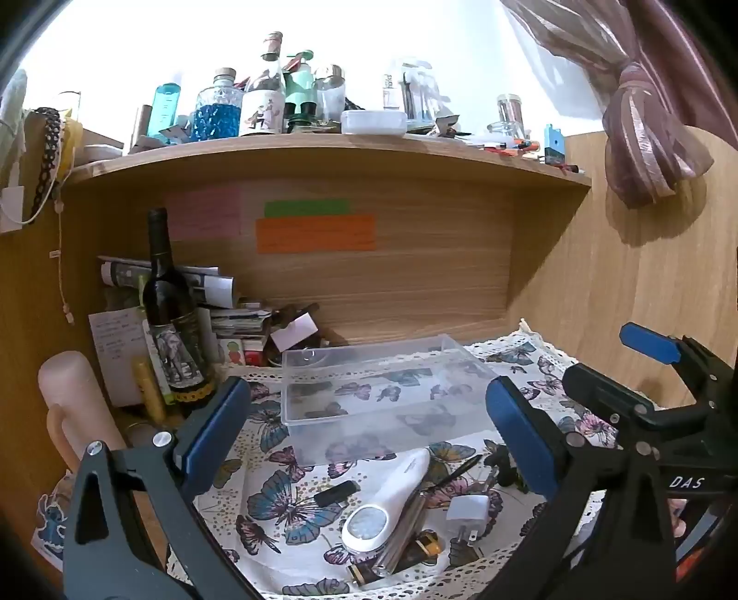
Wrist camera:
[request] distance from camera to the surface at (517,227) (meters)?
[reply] ~0.543 meters
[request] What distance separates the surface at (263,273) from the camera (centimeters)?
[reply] ~47.1 centimeters
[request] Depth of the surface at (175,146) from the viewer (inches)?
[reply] ~8.1 inches
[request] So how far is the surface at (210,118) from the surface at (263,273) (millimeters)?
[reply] ~286 millimeters
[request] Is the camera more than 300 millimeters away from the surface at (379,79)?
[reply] Yes
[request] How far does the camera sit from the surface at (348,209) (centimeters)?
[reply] ~47.8 centimeters
